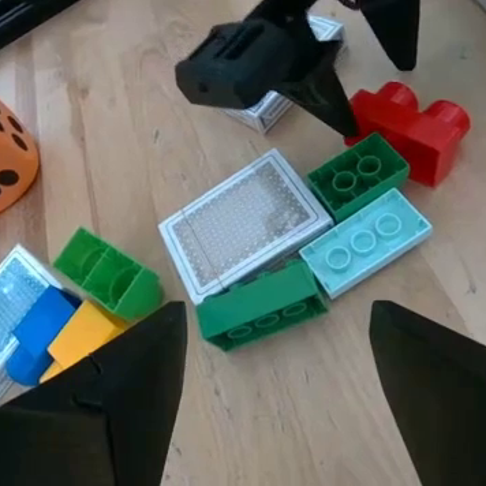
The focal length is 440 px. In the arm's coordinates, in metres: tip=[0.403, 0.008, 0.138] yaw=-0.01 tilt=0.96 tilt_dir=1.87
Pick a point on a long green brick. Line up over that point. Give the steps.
Long green brick: at (270, 303)
Going straight down, the gripper lands at: (362, 406)
Gap right in the image: about -0.033 m
Gap up in the image: about 0.046 m
Image right, in the arm's axes = (cos(yaw), sin(yaw)) = (cos(-0.01), sin(-0.01)) = (1.000, -0.010)
Image up, in the arm's axes = (-sin(yaw), cos(yaw)) = (0.010, 1.000)
Move = gap right * image right + gap up * image up = -0.033 * (1.000, -0.010) + 0.046 * (0.010, 1.000) = (-0.033, 0.046) m
Goal = tip + move = (0.403, 0.008) + (-0.033, 0.046) = (0.370, 0.054) m
Length of the move = sqrt((-0.033)^2 + 0.046^2) = 0.057 m
Already lined up (within 0.02 m)? 0.057 >= 0.02, so no
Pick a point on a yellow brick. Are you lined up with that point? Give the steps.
Yellow brick: at (92, 328)
Going straight down, the gripper lands at: (362, 406)
Gap right in the image: about -0.140 m
Gap up in the image: about 0.047 m
Image right, in the arm's axes = (cos(yaw), sin(yaw)) = (cos(-0.01), sin(-0.01)) = (1.000, -0.010)
Image up, in the arm's axes = (-sin(yaw), cos(yaw)) = (0.010, 1.000)
Move = gap right * image right + gap up * image up = -0.140 * (1.000, -0.010) + 0.047 * (0.010, 1.000) = (-0.140, 0.048) m
Goal = tip + move = (0.403, 0.008) + (-0.140, 0.048) = (0.263, 0.056) m
Length of the move = sqrt((-0.140)^2 + 0.048^2) = 0.148 m
Lined up (within 0.02 m)? 0.148 >= 0.02, so no
